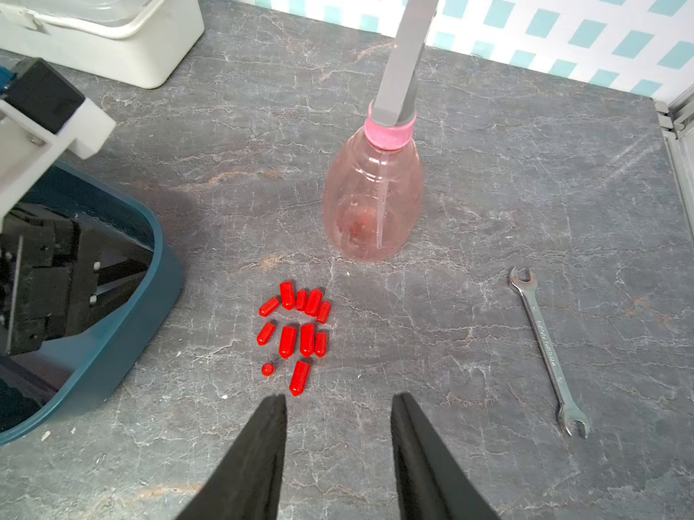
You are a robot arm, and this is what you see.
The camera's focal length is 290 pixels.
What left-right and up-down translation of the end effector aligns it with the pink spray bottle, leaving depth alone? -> Shift 23 millimeters to the right and 41 millimeters up.
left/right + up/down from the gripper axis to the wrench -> 192 millimeters to the right and 135 millimeters down in the end effector's frame.
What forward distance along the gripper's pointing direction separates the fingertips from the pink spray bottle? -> Approximately 139 millimeters.
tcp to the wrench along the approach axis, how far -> Roughly 94 millimeters ahead of the tips.
